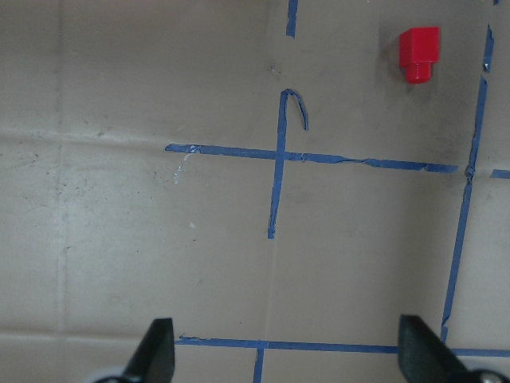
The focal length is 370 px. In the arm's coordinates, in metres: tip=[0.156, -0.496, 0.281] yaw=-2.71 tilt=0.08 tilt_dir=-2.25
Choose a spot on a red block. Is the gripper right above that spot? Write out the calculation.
Red block: pixel (418, 41)
Where the gripper would land: (251, 221)
Gap right in the picture ≈ 0.183 m
Gap up in the picture ≈ 0.197 m
Picture right, in the arm's axes = (cos(yaw), sin(yaw)) = (cos(-2.71), sin(-2.71)) = (-0.908, -0.418)
Picture up, in the arm's axes = (-sin(yaw), cos(yaw)) = (0.418, -0.908)
Move = gap right × picture right + gap up × picture up = 0.183 × (-0.908, -0.418) + 0.197 × (0.418, -0.908) = (-0.084, -0.255) m
Target = tip + move = (0.156, -0.496) + (-0.084, -0.255) = (0.072, -0.751) m
Distance to move = √((-0.084)² + (-0.255)²) = 0.268 m
Lined up (within 0.02 m)? 0.268 ≥ 0.02, so no
